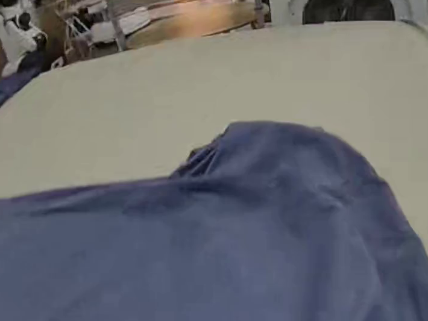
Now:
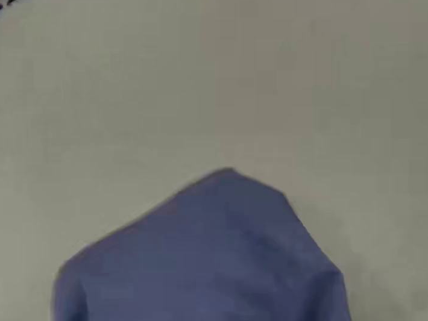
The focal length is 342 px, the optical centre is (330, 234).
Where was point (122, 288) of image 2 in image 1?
[223, 234]
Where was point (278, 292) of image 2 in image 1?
[297, 233]
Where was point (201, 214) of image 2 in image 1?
[262, 206]
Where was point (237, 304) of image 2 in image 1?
[280, 238]
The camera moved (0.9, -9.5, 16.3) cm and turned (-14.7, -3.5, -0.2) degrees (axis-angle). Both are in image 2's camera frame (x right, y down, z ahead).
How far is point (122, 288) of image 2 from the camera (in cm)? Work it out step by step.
Same point in image 1: (223, 234)
Lens distortion: too large to triangulate
Estimated depth ≈ 11.9 cm
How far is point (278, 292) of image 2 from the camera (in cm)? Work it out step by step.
Same point in image 1: (297, 233)
Lens distortion: small
Corrected for the turn = (297, 233) rotated by (14.7, 3.5, 0.2) degrees = (317, 143)
Disparity in y = 143 − 292 = -149 px
Pixels from centre = 143 − 234 = -91 px
Depth = (focal length × move down − pixels from centre × move ahead) ÷ disparity = (342 × (-9.5) − (-91) × 16.3) ÷ (-149) = (-3249 − (-1483.3)) ÷ (-149) = -1765.7 ÷ (-149) = 11.9 cm
